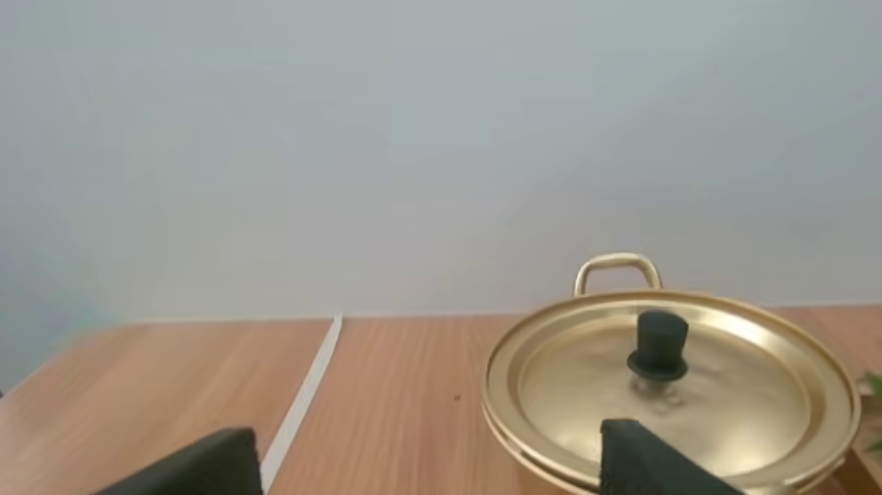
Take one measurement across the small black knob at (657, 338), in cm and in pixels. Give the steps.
Actual size: about 3.2 cm
Opposite edges: (656, 380), (659, 312)
Size in the image = sqrt((659 - 656)^2 + (380 - 312)^2) = 68 px
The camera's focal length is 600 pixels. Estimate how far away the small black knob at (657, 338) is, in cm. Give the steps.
Depth = focal length * actual size / size in the image = 600 * 3.2 / 68 = 28.2 cm
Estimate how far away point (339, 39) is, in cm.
39.9
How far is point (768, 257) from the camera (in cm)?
47.6
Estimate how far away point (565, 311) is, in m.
0.347
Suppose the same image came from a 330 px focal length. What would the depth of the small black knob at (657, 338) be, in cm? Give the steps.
Depth = focal length * actual size / size in the image = 330 * 3.2 / 68 = 15.5 cm
